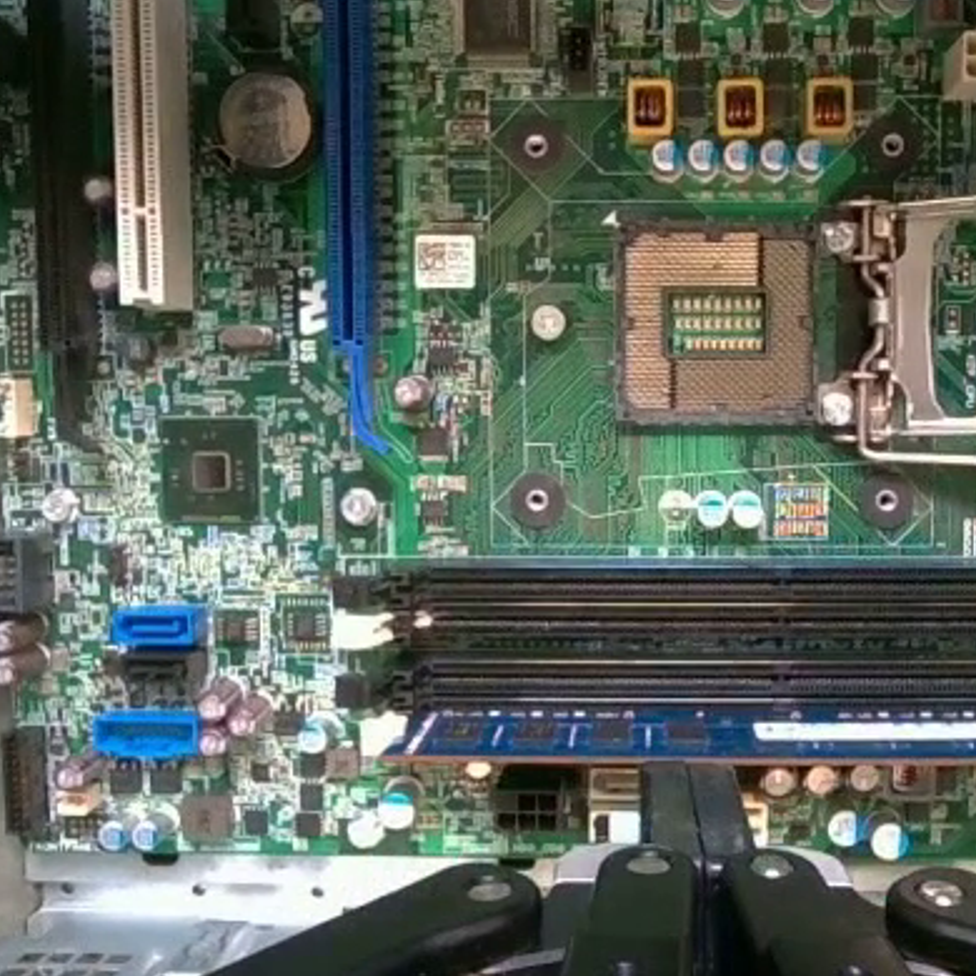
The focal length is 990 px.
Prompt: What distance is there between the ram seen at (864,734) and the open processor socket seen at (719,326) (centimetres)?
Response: ~8.8 cm.

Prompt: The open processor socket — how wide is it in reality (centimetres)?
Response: ~4.0 cm.

